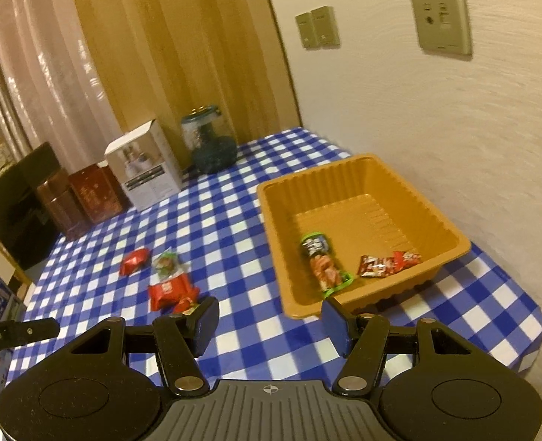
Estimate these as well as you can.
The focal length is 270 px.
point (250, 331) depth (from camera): 12.5 in.
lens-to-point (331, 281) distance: 12.6 in.
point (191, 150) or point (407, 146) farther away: Point (191, 150).
